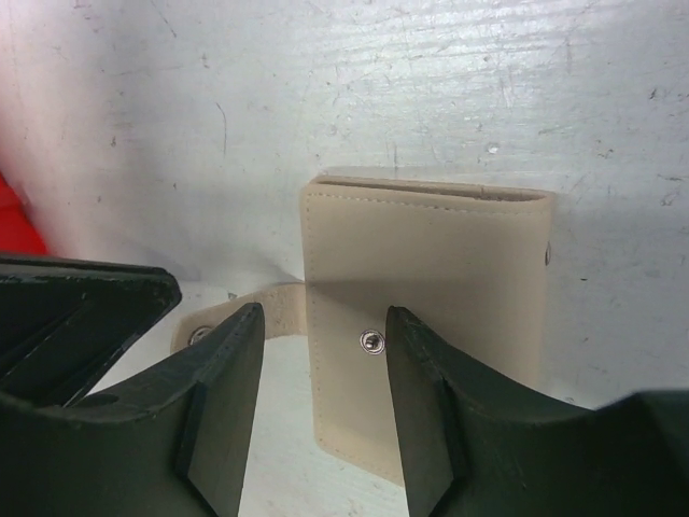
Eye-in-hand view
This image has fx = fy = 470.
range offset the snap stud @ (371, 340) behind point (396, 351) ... 3.4cm
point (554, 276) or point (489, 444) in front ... point (489, 444)
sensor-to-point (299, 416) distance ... 20.4cm
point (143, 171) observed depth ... 19.9cm
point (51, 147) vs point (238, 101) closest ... point (238, 101)
